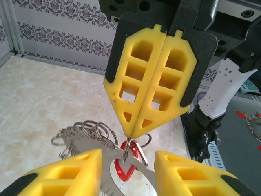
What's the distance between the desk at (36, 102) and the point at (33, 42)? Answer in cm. Just about 33.9 cm.
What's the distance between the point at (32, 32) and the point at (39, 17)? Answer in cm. Just about 7.9 cm.
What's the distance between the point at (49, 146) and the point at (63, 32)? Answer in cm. Just about 47.6 cm.
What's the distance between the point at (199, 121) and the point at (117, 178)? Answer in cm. Just about 31.1 cm.
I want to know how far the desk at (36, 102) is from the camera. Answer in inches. 20.8 in.
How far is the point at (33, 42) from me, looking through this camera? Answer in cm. Approximately 70.7 cm.
